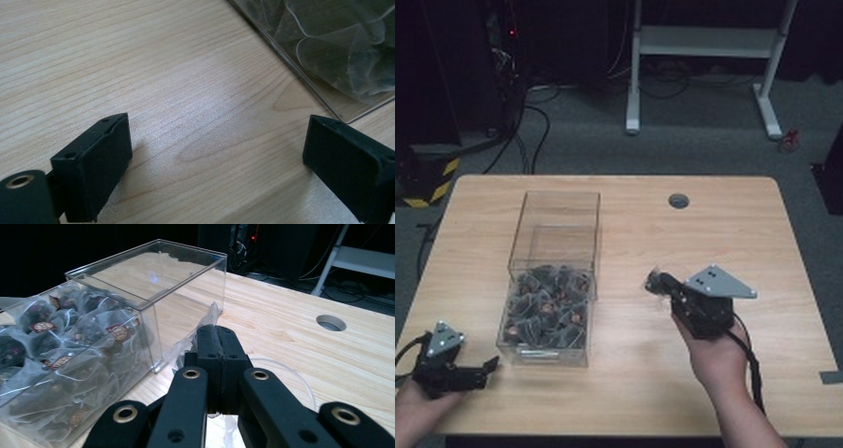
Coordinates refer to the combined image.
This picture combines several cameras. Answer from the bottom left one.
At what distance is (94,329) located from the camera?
208 millimetres

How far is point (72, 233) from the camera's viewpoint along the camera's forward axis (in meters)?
1.008

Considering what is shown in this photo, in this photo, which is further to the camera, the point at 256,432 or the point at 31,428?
the point at 31,428

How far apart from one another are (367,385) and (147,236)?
4.585ft

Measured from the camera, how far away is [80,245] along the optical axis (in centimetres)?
105.5

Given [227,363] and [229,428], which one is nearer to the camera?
[227,363]

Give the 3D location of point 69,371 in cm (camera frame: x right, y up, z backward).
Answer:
(-11.6, -3.2, -18.3)

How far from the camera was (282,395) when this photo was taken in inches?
2.46

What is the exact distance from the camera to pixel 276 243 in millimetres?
1646

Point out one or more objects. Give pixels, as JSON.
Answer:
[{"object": "small transparent sachet", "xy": [208, 323]}]

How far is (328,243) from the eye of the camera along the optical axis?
5.258ft

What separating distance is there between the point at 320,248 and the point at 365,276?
51.5 centimetres

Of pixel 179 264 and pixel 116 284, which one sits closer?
pixel 116 284

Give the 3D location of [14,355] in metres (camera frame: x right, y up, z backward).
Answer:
(-0.190, -0.020, -0.209)

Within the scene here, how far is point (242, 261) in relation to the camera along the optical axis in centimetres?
184.0

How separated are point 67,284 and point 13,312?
68 mm

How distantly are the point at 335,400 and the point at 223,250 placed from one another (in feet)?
4.633

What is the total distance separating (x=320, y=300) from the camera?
0.428 metres
